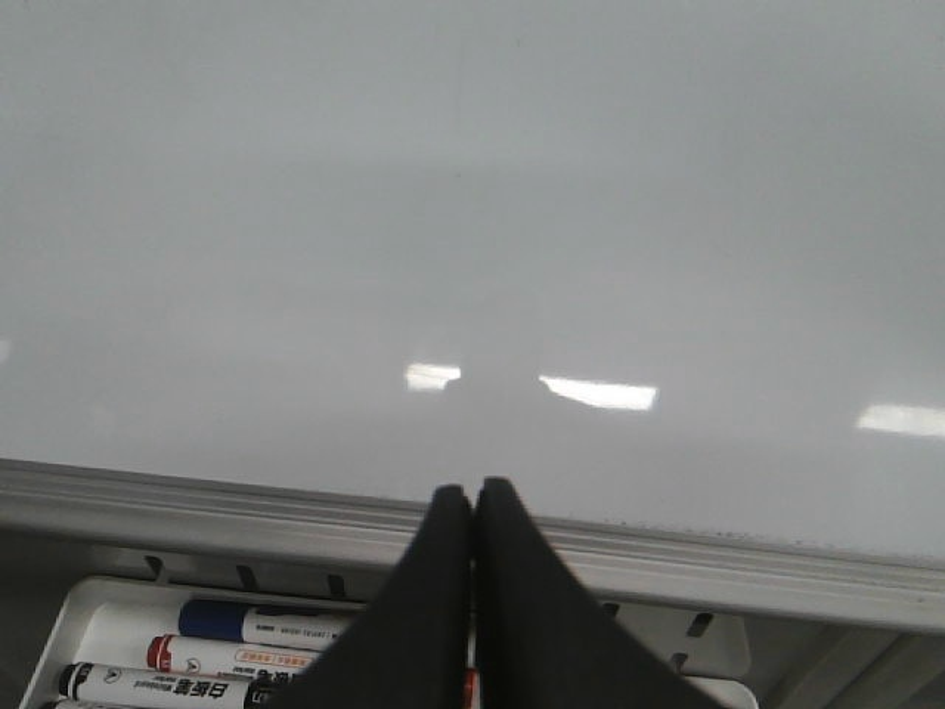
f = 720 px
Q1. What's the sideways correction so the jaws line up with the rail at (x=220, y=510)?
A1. That's 0.071 metres left.

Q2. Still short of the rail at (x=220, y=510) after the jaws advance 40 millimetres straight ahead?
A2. yes

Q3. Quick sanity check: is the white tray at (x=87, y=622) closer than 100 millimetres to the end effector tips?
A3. no

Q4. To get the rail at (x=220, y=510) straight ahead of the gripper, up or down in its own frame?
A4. Go down.

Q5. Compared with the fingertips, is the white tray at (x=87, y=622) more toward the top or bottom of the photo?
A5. The white tray at (x=87, y=622) is closer to the bottom edge than the fingertips.

